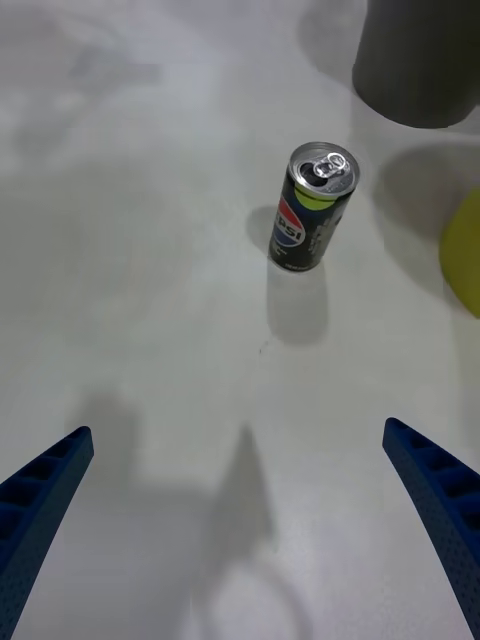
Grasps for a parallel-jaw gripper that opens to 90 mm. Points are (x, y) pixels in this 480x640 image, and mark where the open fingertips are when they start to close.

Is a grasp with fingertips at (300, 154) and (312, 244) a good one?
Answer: Yes

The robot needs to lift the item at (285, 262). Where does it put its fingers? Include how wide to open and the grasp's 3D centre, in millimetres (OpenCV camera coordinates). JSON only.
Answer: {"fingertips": [[269, 180], [358, 213]], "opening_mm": 73, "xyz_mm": [60, -97, 301]}

